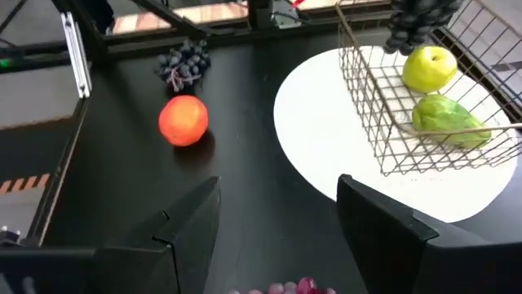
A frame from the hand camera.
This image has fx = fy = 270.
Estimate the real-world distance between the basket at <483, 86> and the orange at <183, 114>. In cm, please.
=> Around 51.4 centimetres.
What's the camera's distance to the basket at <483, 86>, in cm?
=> Around 46.3 centimetres.
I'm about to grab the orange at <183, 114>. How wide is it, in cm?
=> Around 7.4 centimetres.
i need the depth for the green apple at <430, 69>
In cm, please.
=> Around 40.6 centimetres.
